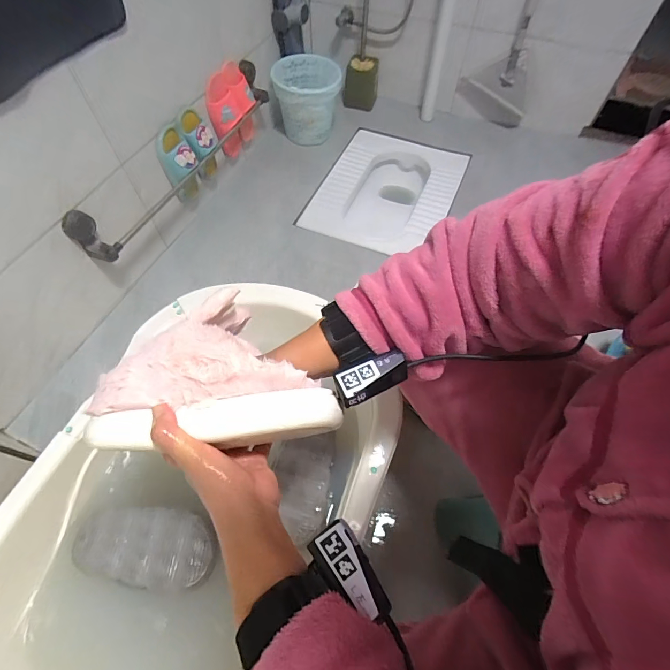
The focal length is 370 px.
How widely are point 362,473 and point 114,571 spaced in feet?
1.308

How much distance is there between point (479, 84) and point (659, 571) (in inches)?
61.50

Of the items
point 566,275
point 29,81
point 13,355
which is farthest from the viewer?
point 13,355

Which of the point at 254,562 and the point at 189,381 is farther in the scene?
the point at 189,381

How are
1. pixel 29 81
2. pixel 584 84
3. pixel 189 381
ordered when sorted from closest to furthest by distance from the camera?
pixel 189 381, pixel 29 81, pixel 584 84

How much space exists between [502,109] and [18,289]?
61.99 inches

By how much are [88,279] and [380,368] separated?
0.840 metres

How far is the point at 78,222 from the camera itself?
0.783 meters

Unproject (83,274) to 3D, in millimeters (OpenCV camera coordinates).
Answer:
(-585, -141, 864)

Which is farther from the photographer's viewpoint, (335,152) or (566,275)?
(335,152)

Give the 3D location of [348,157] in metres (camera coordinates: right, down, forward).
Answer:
(0.046, -0.625, 1.307)

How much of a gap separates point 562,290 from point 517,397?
189 mm

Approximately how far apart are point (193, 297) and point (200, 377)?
46.5 cm

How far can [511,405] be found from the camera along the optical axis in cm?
41.3

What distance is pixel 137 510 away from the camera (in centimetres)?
60.4

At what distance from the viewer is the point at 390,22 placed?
1303 mm

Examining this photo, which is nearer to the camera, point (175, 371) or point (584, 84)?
point (175, 371)

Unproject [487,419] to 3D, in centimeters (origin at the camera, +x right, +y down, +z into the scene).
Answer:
(17.7, 9.8, 43.1)

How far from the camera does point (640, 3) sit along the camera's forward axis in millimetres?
1084

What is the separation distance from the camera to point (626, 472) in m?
0.211

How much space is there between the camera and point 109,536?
0.578 metres

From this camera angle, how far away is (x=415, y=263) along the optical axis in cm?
34.4

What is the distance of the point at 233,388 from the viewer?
32.4 cm
